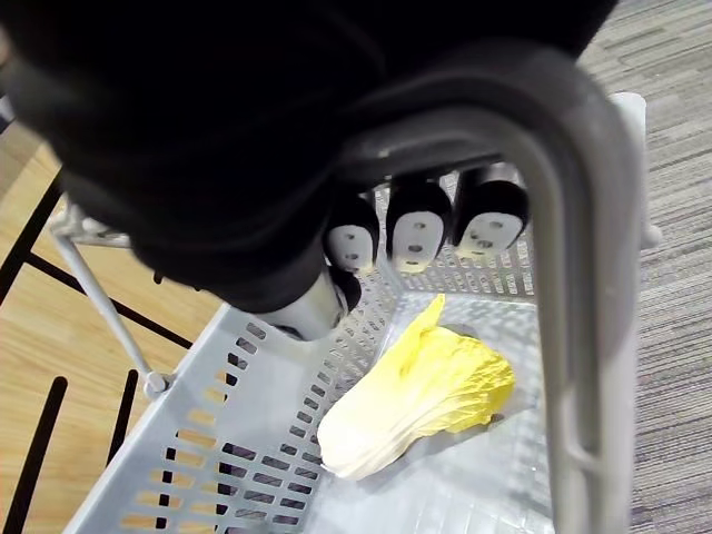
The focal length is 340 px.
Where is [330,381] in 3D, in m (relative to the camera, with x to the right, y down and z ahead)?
(-0.015, 0.095, 0.317)

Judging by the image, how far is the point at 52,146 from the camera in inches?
2.05

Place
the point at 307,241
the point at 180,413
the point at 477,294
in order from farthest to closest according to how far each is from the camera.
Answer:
the point at 477,294
the point at 180,413
the point at 307,241

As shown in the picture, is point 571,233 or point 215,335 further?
point 215,335

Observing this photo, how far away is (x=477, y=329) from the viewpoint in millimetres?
329

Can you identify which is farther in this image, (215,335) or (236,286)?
(215,335)

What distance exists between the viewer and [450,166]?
0.065 meters

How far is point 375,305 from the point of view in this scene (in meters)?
0.347

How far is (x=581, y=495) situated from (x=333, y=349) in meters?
0.257

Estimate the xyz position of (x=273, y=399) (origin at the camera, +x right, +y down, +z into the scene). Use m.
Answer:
(-0.060, 0.097, 0.271)

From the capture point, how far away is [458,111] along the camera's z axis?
5.3cm

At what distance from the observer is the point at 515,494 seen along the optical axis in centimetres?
25.1

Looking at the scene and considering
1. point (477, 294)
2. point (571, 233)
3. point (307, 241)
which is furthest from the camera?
point (477, 294)

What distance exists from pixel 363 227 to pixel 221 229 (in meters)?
0.038

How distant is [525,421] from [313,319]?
9.92 inches

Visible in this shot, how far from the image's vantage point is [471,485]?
0.266 m

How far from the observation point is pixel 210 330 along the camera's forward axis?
0.763 feet

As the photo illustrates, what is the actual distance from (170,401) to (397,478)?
197mm

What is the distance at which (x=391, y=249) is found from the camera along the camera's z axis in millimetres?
99

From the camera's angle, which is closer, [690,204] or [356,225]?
[356,225]

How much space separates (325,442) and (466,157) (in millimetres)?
278

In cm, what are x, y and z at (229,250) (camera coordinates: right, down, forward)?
(-2.3, -0.6, 6.6)
